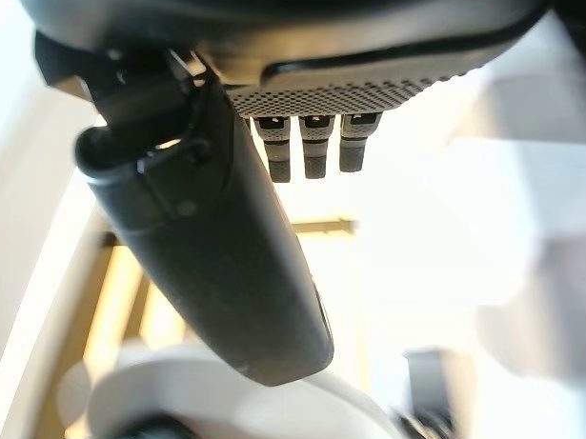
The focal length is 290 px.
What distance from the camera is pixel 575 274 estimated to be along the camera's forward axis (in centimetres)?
10.3

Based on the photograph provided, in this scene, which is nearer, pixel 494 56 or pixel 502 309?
pixel 494 56

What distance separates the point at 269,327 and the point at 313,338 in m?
0.015

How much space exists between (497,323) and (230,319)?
0.132 meters

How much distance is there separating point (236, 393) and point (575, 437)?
152mm

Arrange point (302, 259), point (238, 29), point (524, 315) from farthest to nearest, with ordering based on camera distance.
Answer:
point (524, 315) > point (302, 259) > point (238, 29)

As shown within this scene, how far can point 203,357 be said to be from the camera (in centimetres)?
15.4

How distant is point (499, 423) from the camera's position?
0.429ft

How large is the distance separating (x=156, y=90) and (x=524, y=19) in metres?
0.058

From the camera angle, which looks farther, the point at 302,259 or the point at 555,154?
the point at 555,154

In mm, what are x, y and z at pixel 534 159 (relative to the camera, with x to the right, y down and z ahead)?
(107, -27, 128)

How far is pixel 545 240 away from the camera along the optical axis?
11.5 centimetres

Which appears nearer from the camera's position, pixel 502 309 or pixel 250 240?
pixel 250 240

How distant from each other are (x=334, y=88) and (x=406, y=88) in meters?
0.016

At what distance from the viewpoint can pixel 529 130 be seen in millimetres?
138

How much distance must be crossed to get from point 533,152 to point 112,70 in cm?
16.0

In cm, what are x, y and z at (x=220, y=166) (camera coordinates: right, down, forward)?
(-1.2, -0.9, 4.8)

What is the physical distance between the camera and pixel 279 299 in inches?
2.41

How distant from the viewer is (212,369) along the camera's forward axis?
0.524 feet

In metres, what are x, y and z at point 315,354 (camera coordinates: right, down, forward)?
(0.006, 0.036, 0.076)

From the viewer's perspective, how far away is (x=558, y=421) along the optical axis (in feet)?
0.323

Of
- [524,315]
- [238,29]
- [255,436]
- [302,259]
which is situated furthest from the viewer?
[255,436]

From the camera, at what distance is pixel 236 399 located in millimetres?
169
